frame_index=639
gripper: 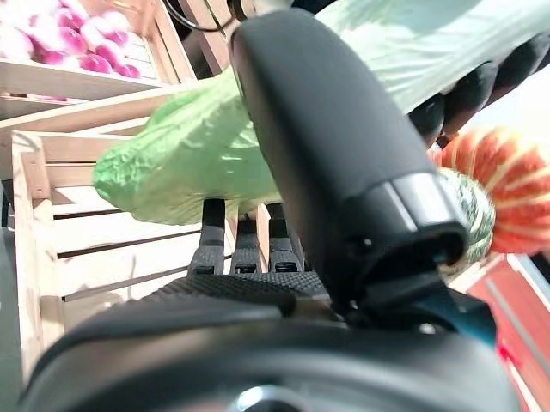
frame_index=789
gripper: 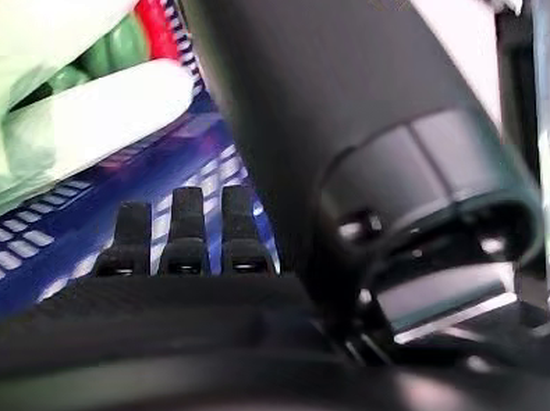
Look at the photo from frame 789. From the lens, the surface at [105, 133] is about 0.35 m away.
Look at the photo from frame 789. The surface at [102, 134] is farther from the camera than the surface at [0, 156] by 0.05 m.
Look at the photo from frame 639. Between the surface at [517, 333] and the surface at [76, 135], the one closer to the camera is the surface at [76, 135].
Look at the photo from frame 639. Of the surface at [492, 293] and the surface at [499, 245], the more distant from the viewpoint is the surface at [492, 293].
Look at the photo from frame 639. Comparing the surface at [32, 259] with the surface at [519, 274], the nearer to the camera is the surface at [32, 259].
